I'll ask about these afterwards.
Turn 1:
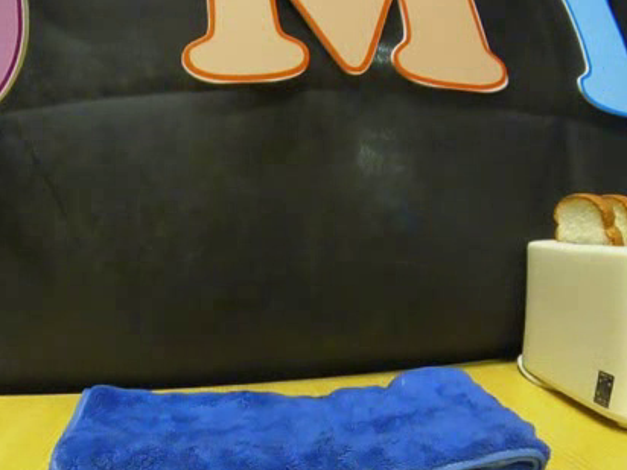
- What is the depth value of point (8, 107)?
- 40.1 cm or so.
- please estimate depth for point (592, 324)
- Estimated at 37.0 cm.
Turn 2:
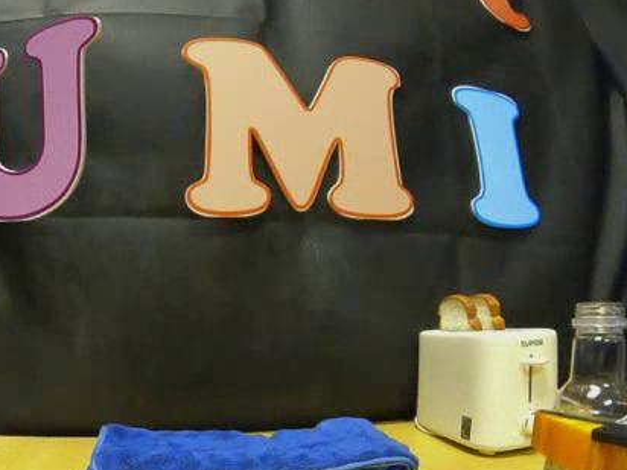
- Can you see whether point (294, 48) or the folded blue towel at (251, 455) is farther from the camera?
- Point (294, 48) is the farther one.
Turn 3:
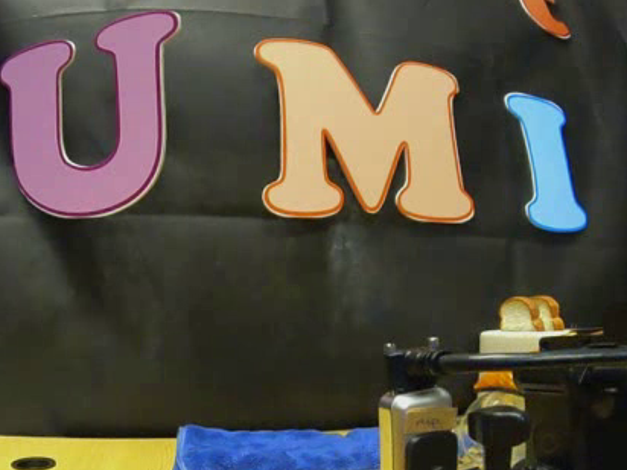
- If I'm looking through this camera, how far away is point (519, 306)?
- That's 63.2 cm.
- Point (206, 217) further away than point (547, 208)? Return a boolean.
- false
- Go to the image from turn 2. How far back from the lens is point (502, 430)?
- I'd estimate 48.8 cm.
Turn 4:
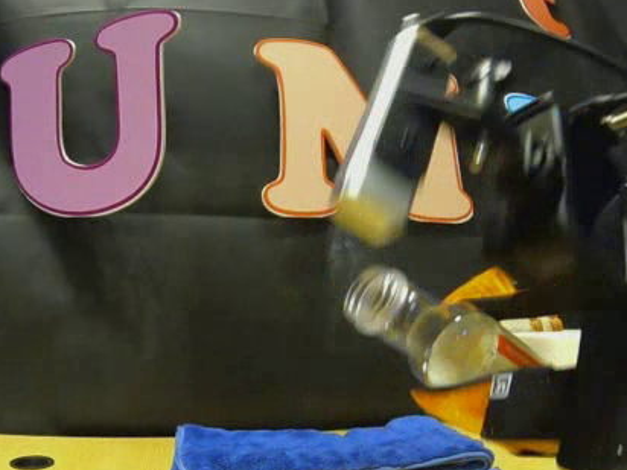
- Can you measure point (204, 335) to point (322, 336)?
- About 16.2 cm.
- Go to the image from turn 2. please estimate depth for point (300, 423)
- About 64.8 cm.
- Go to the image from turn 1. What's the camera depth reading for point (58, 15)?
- Estimated at 39.8 cm.
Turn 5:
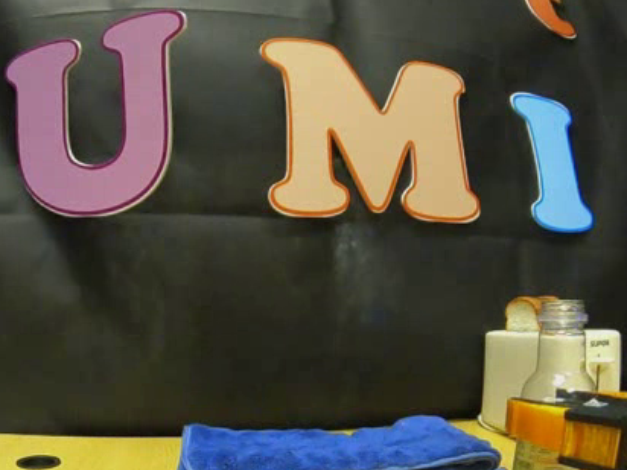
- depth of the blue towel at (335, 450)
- The camera is 42.9 cm from the blue towel at (335, 450).
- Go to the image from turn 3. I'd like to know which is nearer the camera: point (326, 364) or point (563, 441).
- Pretty sure it's point (563, 441).
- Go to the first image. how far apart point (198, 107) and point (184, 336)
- I'd say 25.9 cm.
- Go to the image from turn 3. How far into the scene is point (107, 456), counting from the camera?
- It's about 48.7 cm away.
